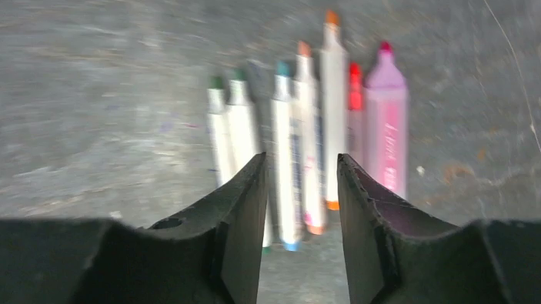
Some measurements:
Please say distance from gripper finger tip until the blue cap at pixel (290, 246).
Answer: Approximately 8.2 cm.
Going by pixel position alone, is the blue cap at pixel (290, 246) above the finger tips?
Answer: No.
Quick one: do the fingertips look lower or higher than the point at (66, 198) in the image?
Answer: Higher.
